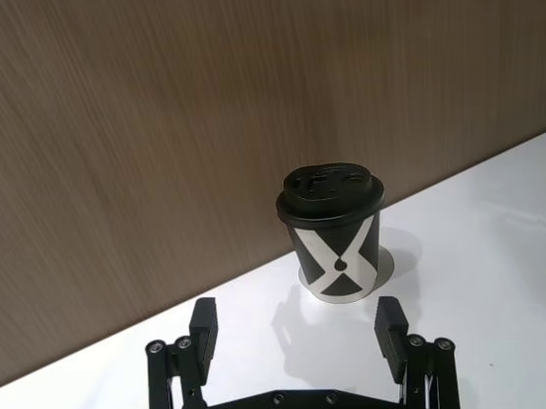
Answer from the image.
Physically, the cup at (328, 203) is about 12.1 cm in length.
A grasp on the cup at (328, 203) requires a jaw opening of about 7.1 cm.
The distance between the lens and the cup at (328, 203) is 29.3 cm.
